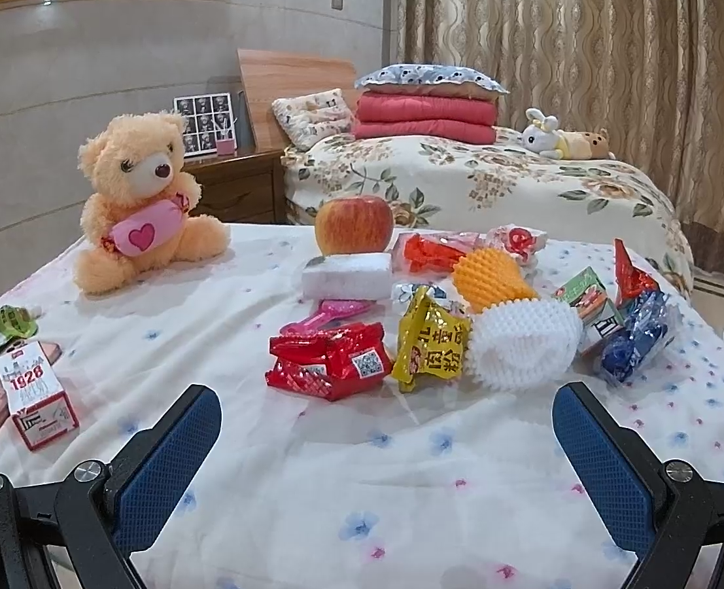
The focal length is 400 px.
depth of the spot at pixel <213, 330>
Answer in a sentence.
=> The camera is 13.0 in from the spot at pixel <213, 330>.
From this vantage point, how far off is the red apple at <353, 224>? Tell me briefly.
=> 16.8 in.
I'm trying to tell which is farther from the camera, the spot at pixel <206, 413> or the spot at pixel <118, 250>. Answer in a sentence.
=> The spot at pixel <118, 250> sits farther back.
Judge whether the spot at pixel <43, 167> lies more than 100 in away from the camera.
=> no
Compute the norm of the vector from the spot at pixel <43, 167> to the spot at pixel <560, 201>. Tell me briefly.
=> Somewhere around 66.3 in.
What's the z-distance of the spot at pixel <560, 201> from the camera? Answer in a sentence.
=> I'd say 38.4 in.
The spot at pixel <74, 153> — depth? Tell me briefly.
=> 44.5 in, roughly.
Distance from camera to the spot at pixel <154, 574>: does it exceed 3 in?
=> yes
